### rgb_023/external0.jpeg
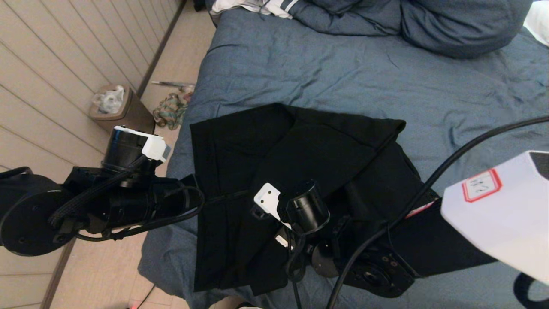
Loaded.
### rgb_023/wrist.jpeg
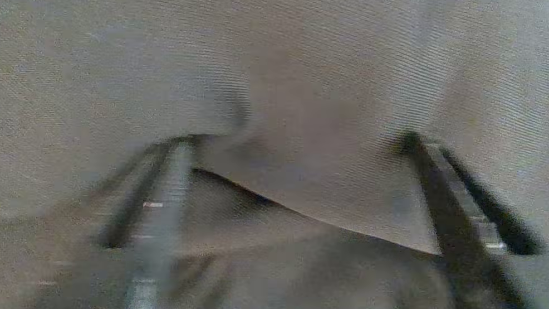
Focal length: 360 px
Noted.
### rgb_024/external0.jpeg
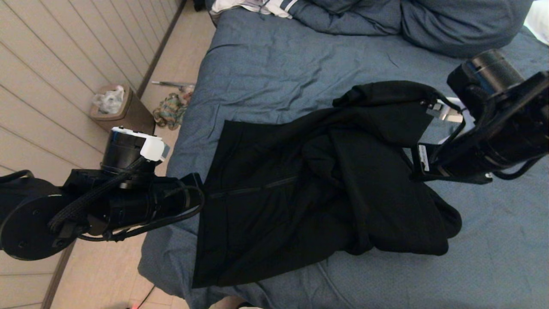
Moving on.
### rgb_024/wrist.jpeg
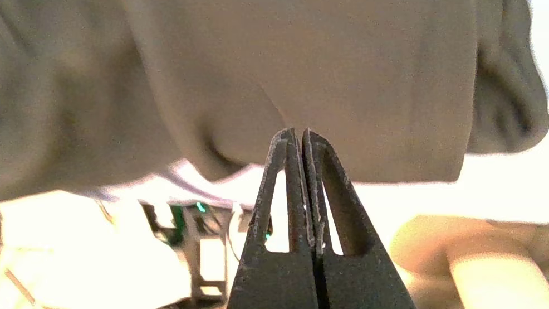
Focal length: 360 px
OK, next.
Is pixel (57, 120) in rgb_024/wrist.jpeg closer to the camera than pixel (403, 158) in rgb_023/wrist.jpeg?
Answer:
no
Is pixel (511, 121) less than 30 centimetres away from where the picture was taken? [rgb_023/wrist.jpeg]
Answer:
yes
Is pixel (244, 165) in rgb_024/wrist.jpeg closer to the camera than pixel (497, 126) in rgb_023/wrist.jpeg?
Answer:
no
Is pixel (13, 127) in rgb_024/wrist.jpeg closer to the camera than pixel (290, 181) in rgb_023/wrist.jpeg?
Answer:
no
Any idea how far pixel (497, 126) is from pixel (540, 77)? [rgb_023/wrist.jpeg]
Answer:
2.4 centimetres
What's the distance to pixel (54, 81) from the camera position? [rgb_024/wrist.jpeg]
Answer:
25.6 centimetres
